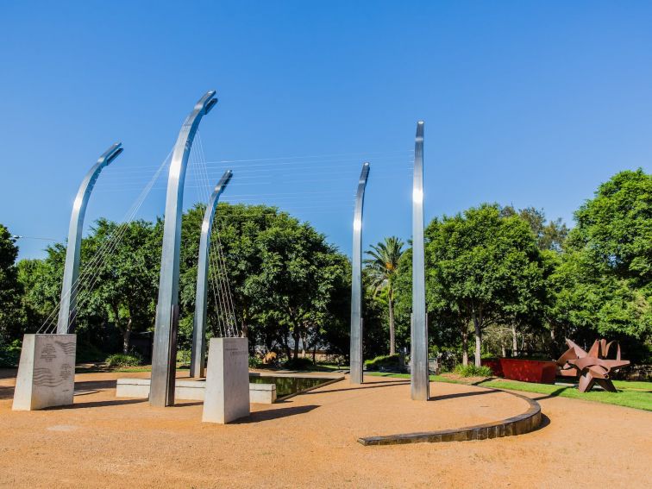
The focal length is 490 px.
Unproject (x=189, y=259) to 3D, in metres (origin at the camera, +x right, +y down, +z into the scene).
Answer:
(-9.30, 1.00, 33.25)

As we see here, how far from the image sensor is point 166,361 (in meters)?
13.3

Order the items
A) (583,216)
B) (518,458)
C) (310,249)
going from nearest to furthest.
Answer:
(518,458) → (583,216) → (310,249)

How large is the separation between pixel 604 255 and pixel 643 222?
286 centimetres

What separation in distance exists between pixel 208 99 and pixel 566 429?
13845 mm

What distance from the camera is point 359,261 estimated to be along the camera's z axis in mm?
19828

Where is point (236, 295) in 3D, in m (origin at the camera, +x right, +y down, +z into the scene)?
(-5.98, 3.41, 32.75)

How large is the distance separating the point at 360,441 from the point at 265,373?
59.3 ft

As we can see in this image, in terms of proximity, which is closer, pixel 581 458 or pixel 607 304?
pixel 581 458

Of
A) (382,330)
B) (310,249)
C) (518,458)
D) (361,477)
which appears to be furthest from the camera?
(382,330)

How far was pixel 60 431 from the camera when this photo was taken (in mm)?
9758

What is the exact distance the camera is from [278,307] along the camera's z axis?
3294 centimetres

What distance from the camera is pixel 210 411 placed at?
11008 mm

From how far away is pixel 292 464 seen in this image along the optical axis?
7.82 metres

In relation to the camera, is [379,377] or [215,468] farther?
[379,377]

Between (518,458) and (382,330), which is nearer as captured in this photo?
(518,458)

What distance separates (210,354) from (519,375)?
1899 cm

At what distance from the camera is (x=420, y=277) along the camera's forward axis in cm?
1557

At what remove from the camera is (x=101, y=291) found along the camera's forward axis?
106ft

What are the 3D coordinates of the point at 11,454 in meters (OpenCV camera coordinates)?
(-5.10, 3.40, 7.93)

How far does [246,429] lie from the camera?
1029cm

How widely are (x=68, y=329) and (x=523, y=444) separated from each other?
49.5ft

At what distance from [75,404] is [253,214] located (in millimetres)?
24193
